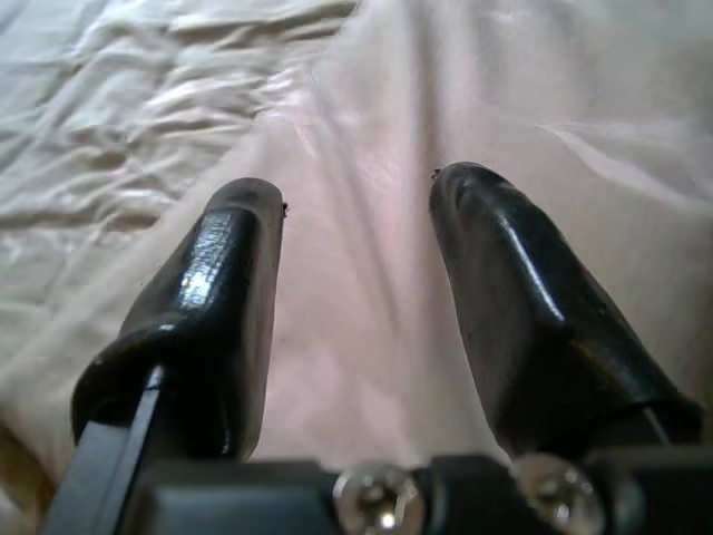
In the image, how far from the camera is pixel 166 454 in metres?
0.068

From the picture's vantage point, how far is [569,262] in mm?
65

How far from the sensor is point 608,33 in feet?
1.084

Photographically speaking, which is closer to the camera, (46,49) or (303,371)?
(303,371)

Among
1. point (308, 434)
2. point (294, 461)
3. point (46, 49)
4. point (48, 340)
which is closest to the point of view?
point (294, 461)

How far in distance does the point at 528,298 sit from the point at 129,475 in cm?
5.9

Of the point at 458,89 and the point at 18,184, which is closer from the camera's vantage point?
the point at 458,89

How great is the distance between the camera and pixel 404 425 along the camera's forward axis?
0.202m

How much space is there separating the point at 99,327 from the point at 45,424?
0.188ft

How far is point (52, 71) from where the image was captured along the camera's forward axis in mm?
612

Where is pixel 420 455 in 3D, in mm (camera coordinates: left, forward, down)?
(-28, 192, 82)

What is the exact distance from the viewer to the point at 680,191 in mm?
250

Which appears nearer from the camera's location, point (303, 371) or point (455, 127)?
point (303, 371)

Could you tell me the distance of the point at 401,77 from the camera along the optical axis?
1.153 ft

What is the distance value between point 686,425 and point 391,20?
0.405m

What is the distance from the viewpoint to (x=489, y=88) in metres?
0.326

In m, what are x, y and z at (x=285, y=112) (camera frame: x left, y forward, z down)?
(0.056, 0.362, -0.121)

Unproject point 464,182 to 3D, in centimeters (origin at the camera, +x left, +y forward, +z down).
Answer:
(-2.1, 8.7, -1.6)

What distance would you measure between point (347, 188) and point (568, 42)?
0.204 m

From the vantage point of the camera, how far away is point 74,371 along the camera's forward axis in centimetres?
25.7

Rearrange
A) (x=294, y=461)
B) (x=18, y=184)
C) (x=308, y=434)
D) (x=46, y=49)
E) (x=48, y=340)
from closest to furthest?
(x=294, y=461), (x=308, y=434), (x=48, y=340), (x=18, y=184), (x=46, y=49)

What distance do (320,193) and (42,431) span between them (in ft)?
0.685

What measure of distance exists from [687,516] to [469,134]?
27.9 cm
